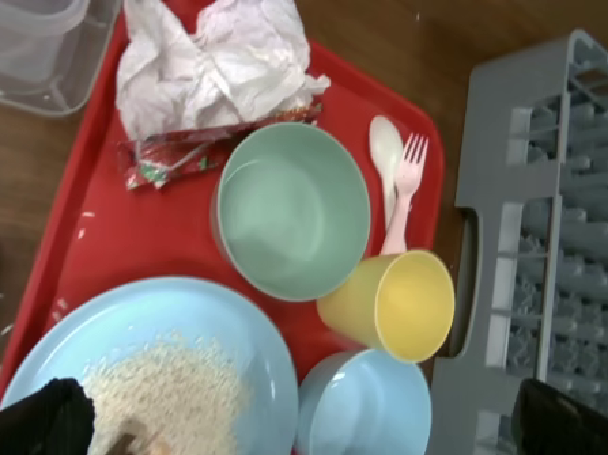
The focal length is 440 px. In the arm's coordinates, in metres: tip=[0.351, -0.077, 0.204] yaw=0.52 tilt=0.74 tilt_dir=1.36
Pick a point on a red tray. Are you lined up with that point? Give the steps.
Red tray: at (143, 239)
Where the gripper would land if lowered straight down: (124, 317)
Offset right in the image ~ 0.011 m
Offset up in the image ~ 0.050 m
Image right, in the arm's axes = (cos(yaw), sin(yaw)) = (cos(0.52), sin(0.52)) = (0.868, 0.497)
Image up, in the arm's axes = (-sin(yaw), cos(yaw)) = (-0.497, 0.868)
Move = offset right * image right + offset up * image up = 0.011 * (0.868, 0.497) + 0.050 * (-0.497, 0.868) = (-0.015, 0.049) m
Goal = tip + move = (0.351, -0.077) + (-0.015, 0.049) = (0.336, -0.028) m
Length of the move = sqrt((-0.015)**2 + 0.049**2) = 0.051 m
Lined up (within 0.02 m)? 0.051 >= 0.02, so no
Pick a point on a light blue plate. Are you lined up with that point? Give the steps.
Light blue plate: at (155, 306)
Where the gripper would land if lowered straight down: (124, 317)
Offset right in the image ~ 0.019 m
Offset up in the image ~ 0.007 m
Image right, in the arm's axes = (cos(yaw), sin(yaw)) = (cos(0.52), sin(0.52)) = (0.868, 0.497)
Image up, in the arm's axes = (-sin(yaw), cos(yaw)) = (-0.497, 0.868)
Move = offset right * image right + offset up * image up = 0.019 * (0.868, 0.497) + 0.007 * (-0.497, 0.868) = (0.013, 0.016) m
Goal = tip + move = (0.351, -0.077) + (0.013, 0.016) = (0.364, -0.061) m
Length of the move = sqrt(0.013**2 + 0.016**2) = 0.021 m
Lined up (within 0.02 m)? 0.021 >= 0.02, so no
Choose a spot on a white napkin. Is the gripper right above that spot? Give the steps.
White napkin: at (212, 79)
Where the gripper would land if lowered straight down: (124, 317)
Offset right in the image ~ 0.042 m
Offset up in the image ~ 0.152 m
Image right, in the arm's axes = (cos(yaw), sin(yaw)) = (cos(0.52), sin(0.52)) = (0.868, 0.497)
Image up, in the arm's axes = (-sin(yaw), cos(yaw)) = (-0.497, 0.868)
Move = offset right * image right + offset up * image up = 0.042 * (0.868, 0.497) + 0.152 * (-0.497, 0.868) = (-0.039, 0.153) m
Goal = tip + move = (0.351, -0.077) + (-0.039, 0.153) = (0.312, 0.076) m
Length of the move = sqrt((-0.039)**2 + 0.153**2) = 0.158 m
Lined up (within 0.02 m)? 0.158 >= 0.02, so no
